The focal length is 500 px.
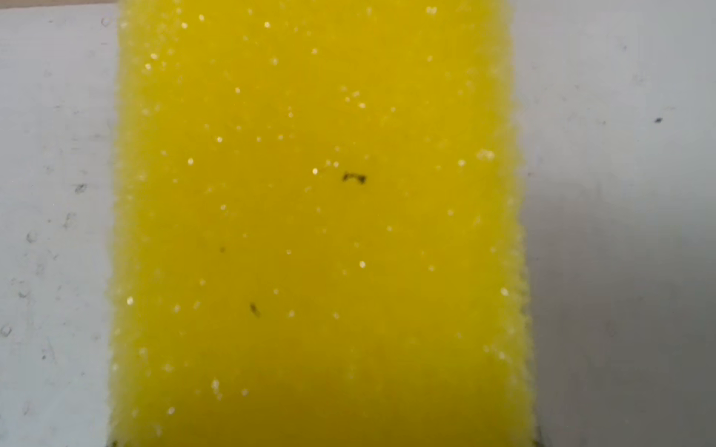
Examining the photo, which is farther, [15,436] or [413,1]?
[15,436]

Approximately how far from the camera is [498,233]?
8.1 centimetres

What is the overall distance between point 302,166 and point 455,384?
3.9 centimetres

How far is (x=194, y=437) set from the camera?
7.8 cm

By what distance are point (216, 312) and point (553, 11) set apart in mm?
170

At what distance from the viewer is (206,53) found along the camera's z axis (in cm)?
7.9

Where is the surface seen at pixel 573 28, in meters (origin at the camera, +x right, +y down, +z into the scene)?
(0.080, -0.069, 0.186)

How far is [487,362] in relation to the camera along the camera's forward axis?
0.080 metres

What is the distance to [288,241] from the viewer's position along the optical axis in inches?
3.11

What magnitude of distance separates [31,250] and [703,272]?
223 mm

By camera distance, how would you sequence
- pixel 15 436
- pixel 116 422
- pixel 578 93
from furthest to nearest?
1. pixel 578 93
2. pixel 15 436
3. pixel 116 422

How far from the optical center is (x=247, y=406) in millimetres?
78

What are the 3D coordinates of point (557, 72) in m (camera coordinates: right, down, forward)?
(0.072, -0.052, 0.183)

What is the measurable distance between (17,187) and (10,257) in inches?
0.92

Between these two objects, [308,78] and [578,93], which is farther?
[578,93]

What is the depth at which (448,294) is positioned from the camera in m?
0.080

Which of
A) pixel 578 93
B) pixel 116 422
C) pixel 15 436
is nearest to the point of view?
pixel 116 422

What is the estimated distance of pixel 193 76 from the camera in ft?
0.260

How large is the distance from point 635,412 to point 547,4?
133mm

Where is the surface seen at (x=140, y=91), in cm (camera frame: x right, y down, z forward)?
(-3.6, -2.1, 7.9)

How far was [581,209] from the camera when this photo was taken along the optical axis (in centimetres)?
17.4

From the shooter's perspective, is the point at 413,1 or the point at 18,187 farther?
the point at 18,187

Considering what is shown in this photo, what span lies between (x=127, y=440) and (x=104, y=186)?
116 millimetres
